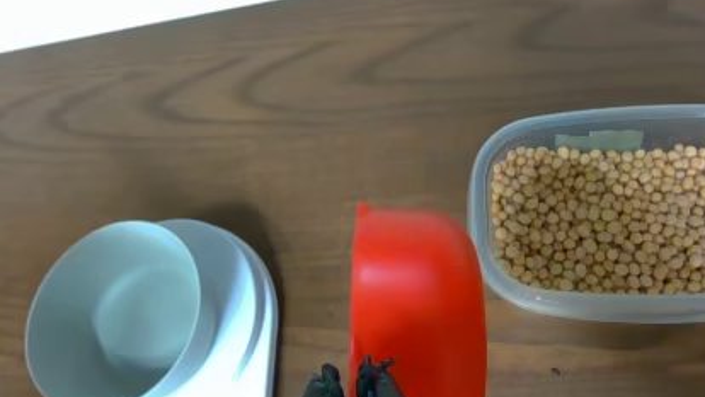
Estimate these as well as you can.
the surface at (584, 26) z distance from camera = 43.9 centimeters
estimated 3D distance, the red scoop seen at (418, 319) to the surface at (584, 26) = 40.2 centimeters
more distant of the surface at (269, 273) / the red scoop seen at (418, 319) = the surface at (269, 273)
the surface at (159, 150) z-depth = 48.5 centimeters
foreground pick, the surface at (613, 258) vs the surface at (84, 307) = the surface at (613, 258)
Euclidean the surface at (84, 307)–the surface at (613, 258) = 33.2 centimeters
distance from camera to the surface at (220, 201) = 44.4 centimeters
the surface at (581, 14) camera depth = 44.5 centimeters
